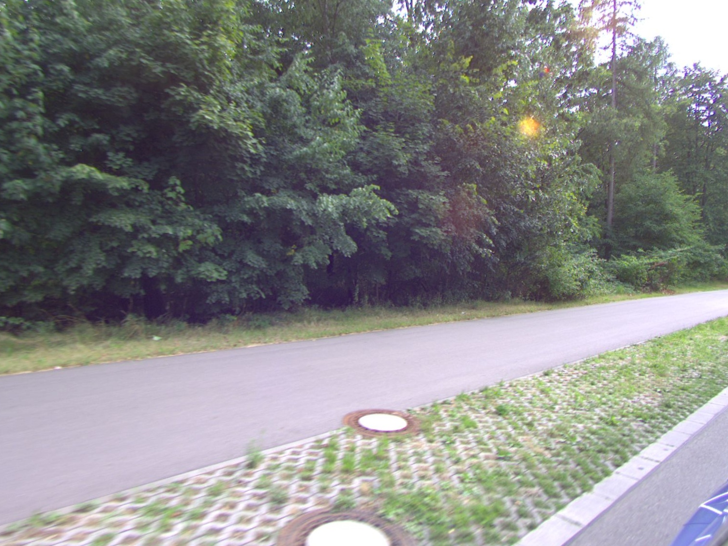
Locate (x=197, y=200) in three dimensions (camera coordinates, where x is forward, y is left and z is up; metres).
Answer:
(12.05, 4.30, 1.80)

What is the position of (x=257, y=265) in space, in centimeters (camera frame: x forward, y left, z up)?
(1009, 228, 14)

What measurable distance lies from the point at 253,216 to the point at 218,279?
154cm

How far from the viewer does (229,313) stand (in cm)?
1094

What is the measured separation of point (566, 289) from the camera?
1775cm

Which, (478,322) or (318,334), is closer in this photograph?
(318,334)

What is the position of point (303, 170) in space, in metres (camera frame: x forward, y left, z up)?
(11.46, 1.46, 2.37)

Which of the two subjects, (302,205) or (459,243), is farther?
(459,243)

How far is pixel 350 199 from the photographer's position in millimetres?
10181

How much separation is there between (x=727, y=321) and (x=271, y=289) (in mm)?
12232

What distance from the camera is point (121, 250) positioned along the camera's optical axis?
28.6 ft

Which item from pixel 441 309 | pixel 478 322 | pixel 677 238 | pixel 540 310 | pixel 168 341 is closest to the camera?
pixel 168 341

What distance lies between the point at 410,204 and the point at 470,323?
3401mm

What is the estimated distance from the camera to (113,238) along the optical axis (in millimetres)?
8502

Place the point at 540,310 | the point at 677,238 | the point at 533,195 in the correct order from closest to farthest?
the point at 540,310 < the point at 533,195 < the point at 677,238

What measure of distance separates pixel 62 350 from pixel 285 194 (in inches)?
207

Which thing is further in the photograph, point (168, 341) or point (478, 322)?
point (478, 322)

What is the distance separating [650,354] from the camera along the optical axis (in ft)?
27.6

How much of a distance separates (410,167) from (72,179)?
8.25 m

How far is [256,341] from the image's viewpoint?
8.34m

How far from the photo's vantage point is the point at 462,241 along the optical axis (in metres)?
14.4

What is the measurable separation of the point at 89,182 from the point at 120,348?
3356 millimetres

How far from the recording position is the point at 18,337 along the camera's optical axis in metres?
7.40
